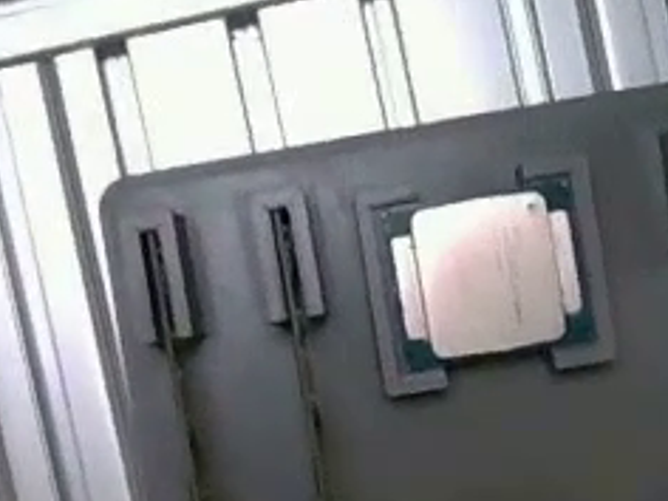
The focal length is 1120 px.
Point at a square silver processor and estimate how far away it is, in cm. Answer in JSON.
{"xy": [485, 270], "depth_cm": 30.7}
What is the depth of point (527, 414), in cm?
32.1
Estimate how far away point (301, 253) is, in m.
0.298
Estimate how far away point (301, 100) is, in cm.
32.8
